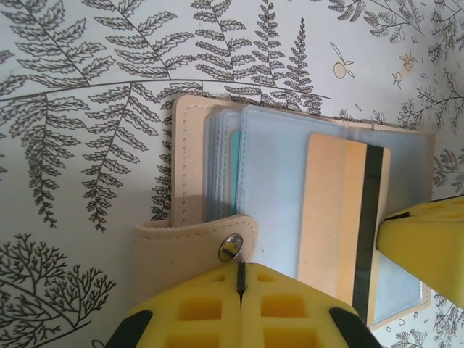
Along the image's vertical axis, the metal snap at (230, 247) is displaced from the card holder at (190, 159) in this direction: down.
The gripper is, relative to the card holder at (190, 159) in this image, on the right.
